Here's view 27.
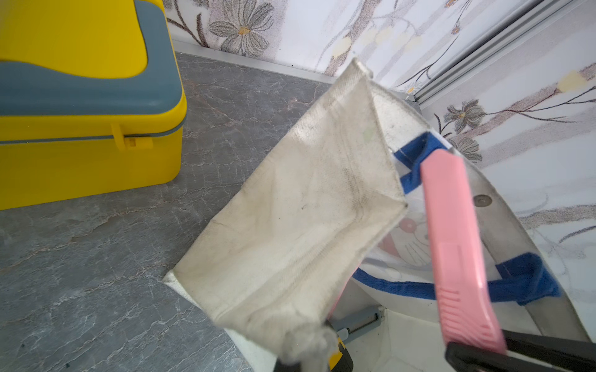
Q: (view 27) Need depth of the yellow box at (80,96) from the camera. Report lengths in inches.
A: About 4.6 in.
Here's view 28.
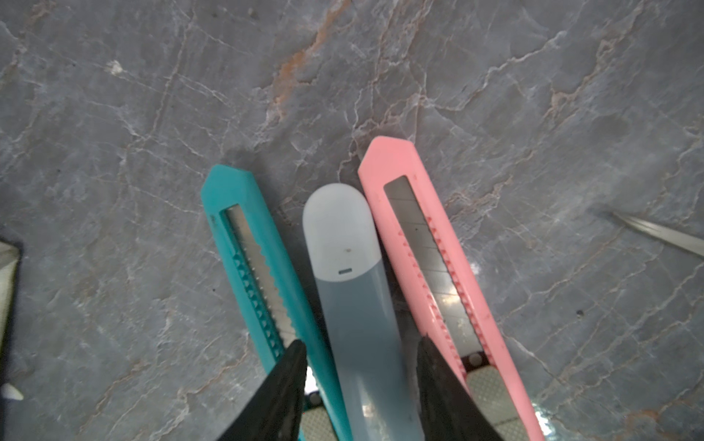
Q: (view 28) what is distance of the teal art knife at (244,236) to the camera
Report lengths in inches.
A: About 4.0 in.
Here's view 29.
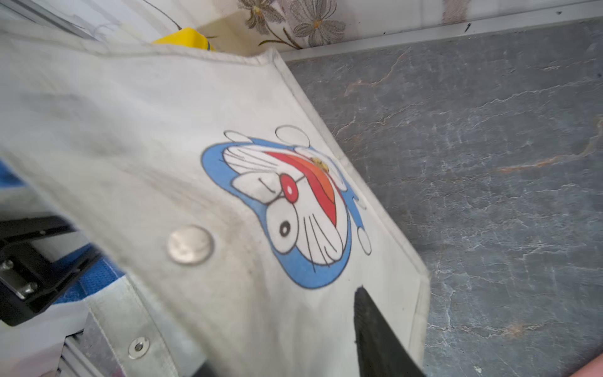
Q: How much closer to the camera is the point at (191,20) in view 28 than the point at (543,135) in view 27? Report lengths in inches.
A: 15.4 in.
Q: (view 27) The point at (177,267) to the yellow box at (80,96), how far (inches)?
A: About 6.3 in.
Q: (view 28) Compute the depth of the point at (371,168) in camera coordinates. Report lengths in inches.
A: About 3.8 in.
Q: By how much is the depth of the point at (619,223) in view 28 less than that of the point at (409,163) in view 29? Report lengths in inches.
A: 8.0 in.
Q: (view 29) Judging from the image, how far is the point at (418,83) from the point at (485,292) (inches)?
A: About 10.6 in.
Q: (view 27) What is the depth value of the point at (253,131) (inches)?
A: About 12.2 in.
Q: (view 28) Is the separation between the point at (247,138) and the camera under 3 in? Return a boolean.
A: False
